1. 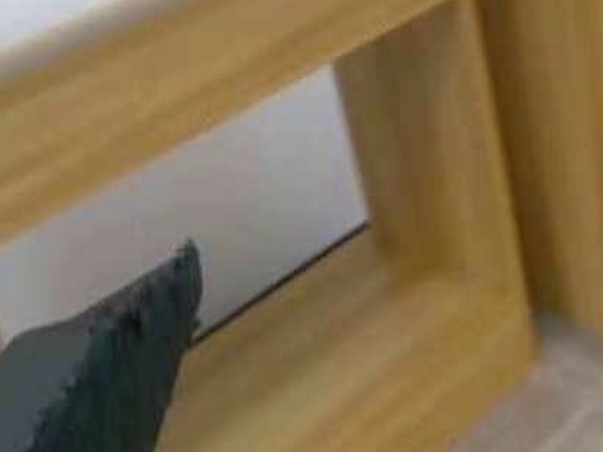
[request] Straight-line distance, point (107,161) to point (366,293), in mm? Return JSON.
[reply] {"result_mm": 469}
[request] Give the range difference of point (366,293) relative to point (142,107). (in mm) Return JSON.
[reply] {"result_mm": 373}
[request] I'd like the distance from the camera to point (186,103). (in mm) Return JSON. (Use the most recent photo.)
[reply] {"result_mm": 674}
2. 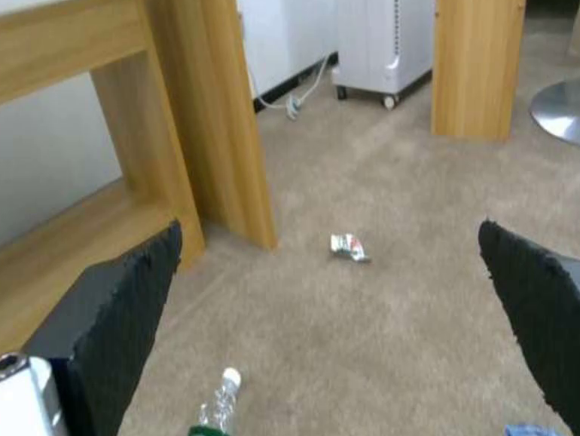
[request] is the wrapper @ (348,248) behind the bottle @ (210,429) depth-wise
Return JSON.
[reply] {"result": true}
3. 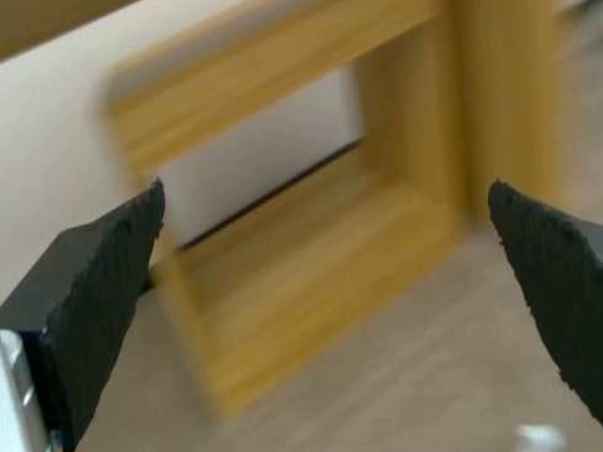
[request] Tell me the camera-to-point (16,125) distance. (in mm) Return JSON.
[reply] {"result_mm": 909}
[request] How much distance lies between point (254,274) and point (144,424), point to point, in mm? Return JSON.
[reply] {"result_mm": 307}
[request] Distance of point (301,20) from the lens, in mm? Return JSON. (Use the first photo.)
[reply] {"result_mm": 705}
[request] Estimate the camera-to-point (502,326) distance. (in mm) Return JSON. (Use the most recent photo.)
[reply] {"result_mm": 699}
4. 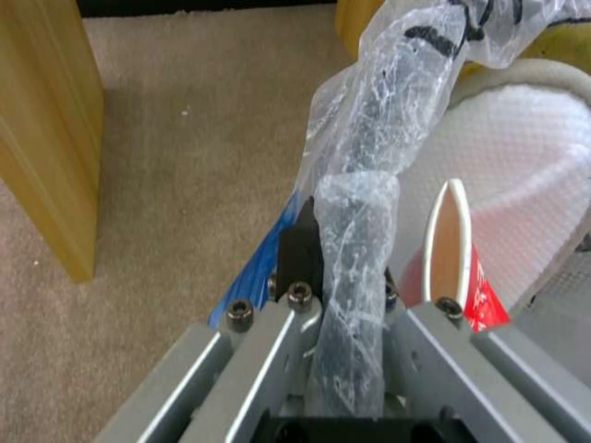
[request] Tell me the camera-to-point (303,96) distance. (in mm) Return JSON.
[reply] {"result_mm": 717}
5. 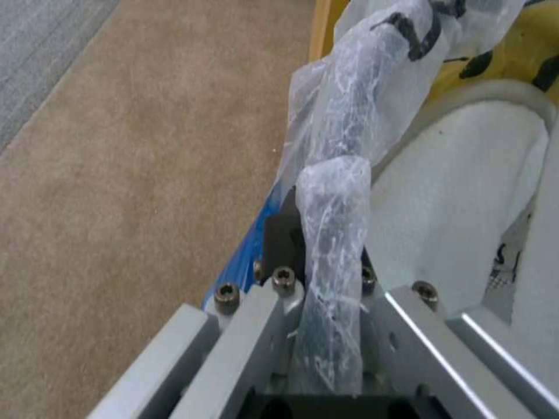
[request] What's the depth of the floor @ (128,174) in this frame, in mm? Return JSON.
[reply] {"result_mm": 517}
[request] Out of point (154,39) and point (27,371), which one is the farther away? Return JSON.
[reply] {"result": "point (154,39)"}
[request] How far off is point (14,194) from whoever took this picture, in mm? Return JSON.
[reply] {"result_mm": 471}
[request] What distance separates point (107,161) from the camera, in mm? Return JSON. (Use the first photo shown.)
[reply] {"result_mm": 654}
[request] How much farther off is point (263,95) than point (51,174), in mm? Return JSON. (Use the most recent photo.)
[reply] {"result_mm": 171}
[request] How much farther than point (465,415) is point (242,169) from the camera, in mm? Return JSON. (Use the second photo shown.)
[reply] {"result_mm": 310}
